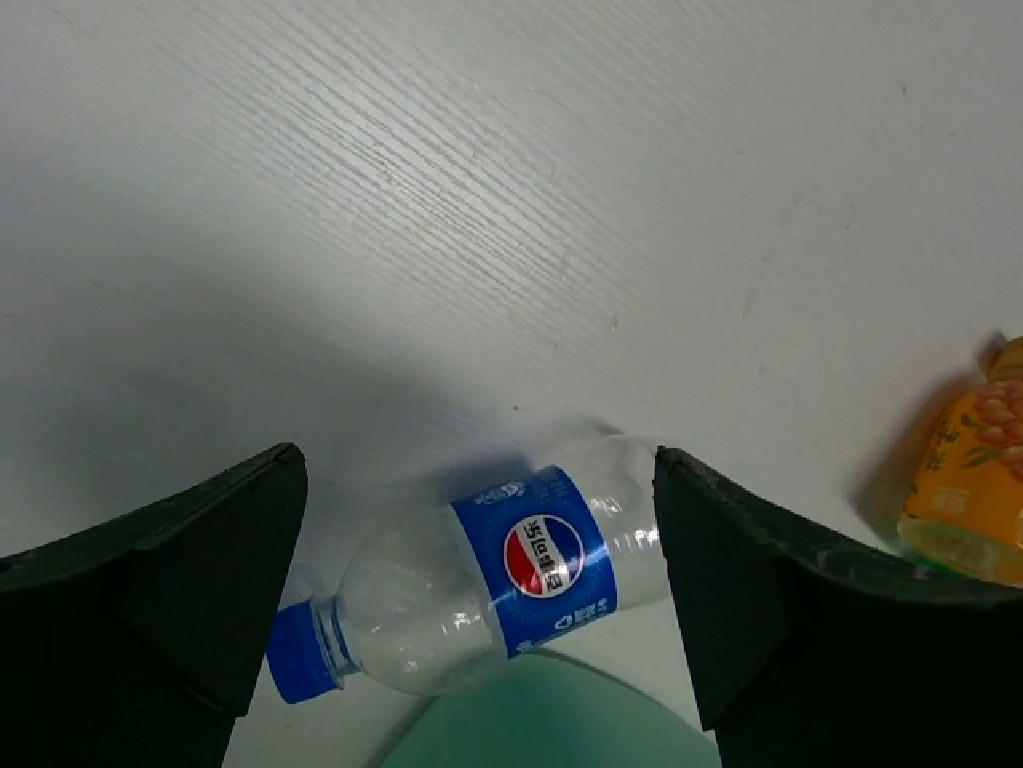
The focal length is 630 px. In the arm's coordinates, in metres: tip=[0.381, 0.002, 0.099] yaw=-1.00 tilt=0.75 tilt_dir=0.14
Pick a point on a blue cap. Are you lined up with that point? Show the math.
Blue cap: at (299, 653)
Where the gripper would land, going straight down: (402, 388)
Gap right in the picture ≈ -0.043 m
Gap up in the picture ≈ -0.078 m
Picture right, in the arm's axes = (cos(yaw), sin(yaw)) = (cos(-1.00), sin(-1.00)) = (0.540, -0.841)
Picture up, in the arm's axes = (-sin(yaw), cos(yaw)) = (0.841, 0.540)
Move = gap right × picture right + gap up × picture up = -0.043 × (0.540, -0.841) + (-0.078) × (0.841, 0.540) = (-0.089, -0.006) m
Target = tip + move = (0.381, 0.002) + (-0.089, -0.006) = (0.292, -0.004) m
Distance to move = √((-0.089)² + (-0.006)²) = 0.089 m
Lined up (within 0.02 m)? 0.089 ≥ 0.02, so no
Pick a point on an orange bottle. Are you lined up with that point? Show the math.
Orange bottle: at (967, 482)
Where the gripper would land, going straight down: (402, 388)
Gap right in the picture ≈ 0.245 m
Gap up in the picture ≈ -0.053 m
Picture right, in the arm's axes = (cos(yaw), sin(yaw)) = (cos(-1.00), sin(-1.00)) = (0.540, -0.841)
Picture up, in the arm's axes = (-sin(yaw), cos(yaw)) = (0.841, 0.540)
Move = gap right × picture right + gap up × picture up = 0.245 × (0.540, -0.841) + (-0.053) × (0.841, 0.540) = (0.088, -0.235) m
Target = tip + move = (0.381, 0.002) + (0.088, -0.235) = (0.469, -0.233) m
Distance to move = √(0.088² + (-0.235)²) = 0.251 m
Lined up (within 0.02 m)? 0.251 ≥ 0.02, so no
